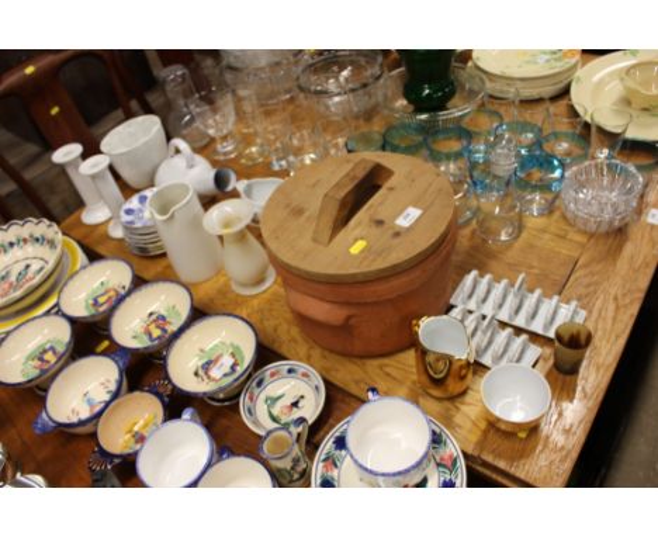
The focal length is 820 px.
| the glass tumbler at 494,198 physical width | 5.2 centimeters |
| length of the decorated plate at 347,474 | 16.9 centimeters |
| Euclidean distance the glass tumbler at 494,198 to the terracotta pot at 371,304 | 33.1 centimeters |
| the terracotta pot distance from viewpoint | 96.1 centimeters |
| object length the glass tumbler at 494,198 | 14.4 centimeters |
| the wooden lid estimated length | 23.2 centimeters |
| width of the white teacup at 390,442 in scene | 9.5 centimeters |
